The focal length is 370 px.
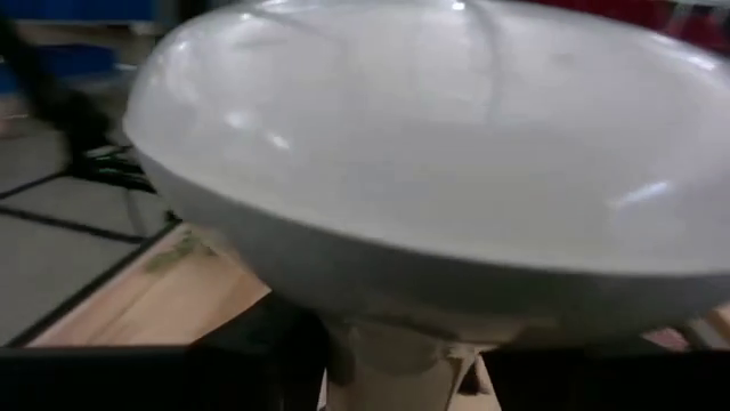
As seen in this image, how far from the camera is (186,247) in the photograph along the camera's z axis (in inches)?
20.63

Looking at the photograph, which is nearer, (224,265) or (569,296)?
(569,296)

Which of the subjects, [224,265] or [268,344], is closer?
[268,344]

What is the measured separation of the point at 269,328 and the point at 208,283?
1.475ft

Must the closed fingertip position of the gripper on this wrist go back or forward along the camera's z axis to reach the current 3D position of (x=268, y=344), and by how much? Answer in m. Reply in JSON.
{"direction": "back", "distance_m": 0.051}

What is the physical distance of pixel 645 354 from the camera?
52 millimetres

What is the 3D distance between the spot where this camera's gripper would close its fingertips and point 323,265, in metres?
0.063

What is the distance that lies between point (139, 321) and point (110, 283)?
8.4 cm

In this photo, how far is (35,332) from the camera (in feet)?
1.211

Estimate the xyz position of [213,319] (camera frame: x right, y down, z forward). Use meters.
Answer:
(-0.175, 0.127, 0.417)

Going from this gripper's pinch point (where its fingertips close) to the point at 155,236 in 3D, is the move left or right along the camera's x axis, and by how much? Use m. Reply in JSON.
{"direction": "left", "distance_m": 0.321}

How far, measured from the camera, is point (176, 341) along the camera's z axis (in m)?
0.383

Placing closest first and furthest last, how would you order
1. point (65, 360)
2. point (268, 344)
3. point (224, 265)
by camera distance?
point (65, 360), point (268, 344), point (224, 265)

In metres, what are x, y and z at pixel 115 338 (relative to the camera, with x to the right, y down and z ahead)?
(-0.261, 0.136, 0.378)

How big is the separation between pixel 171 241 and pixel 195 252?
46 mm

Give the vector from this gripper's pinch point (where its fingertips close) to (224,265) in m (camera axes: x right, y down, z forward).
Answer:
(-0.206, 0.061, 0.392)

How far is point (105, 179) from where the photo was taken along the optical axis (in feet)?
2.148

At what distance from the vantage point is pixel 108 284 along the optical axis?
44.2 centimetres

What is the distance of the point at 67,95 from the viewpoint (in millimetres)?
585

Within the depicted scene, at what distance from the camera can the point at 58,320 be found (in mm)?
388

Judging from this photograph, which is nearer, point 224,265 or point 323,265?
point 323,265

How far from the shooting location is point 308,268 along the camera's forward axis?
0.167 ft

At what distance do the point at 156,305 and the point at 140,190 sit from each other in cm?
32.3

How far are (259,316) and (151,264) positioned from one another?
497mm

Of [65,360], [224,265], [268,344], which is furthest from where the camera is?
[224,265]

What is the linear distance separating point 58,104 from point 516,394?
0.750 meters

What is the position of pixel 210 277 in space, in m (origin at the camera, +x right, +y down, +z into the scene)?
(-0.204, 0.092, 0.475)
